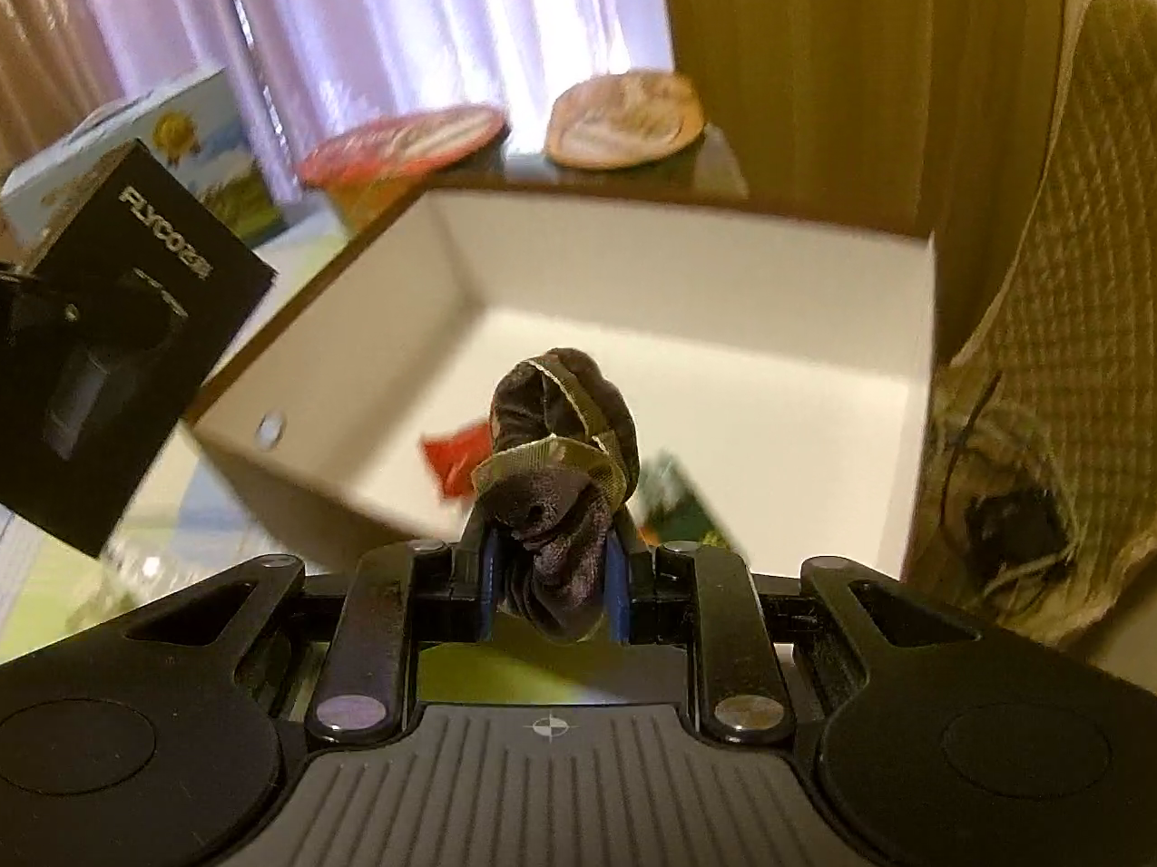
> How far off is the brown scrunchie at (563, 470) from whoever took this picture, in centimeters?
11.1
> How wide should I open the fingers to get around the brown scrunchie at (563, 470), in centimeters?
2.5
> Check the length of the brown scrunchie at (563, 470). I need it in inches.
2.1
